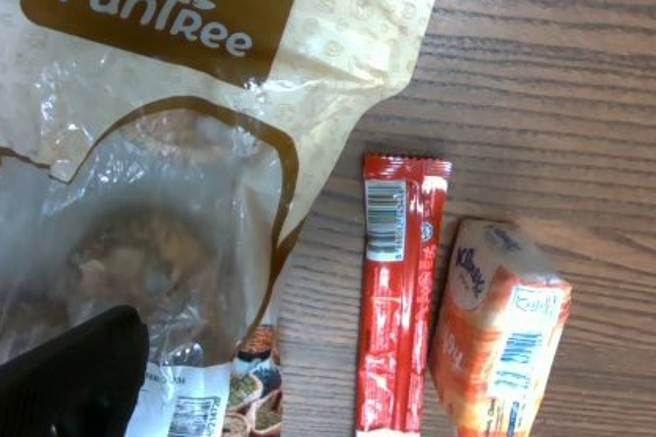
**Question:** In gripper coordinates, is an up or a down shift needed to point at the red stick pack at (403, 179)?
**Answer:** Down

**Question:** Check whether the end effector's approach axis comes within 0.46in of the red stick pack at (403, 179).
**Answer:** No

